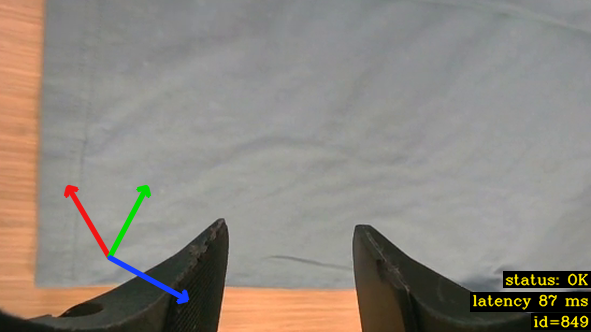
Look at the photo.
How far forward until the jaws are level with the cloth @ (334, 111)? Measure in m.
Around 0.115 m.

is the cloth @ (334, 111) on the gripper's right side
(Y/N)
Y.

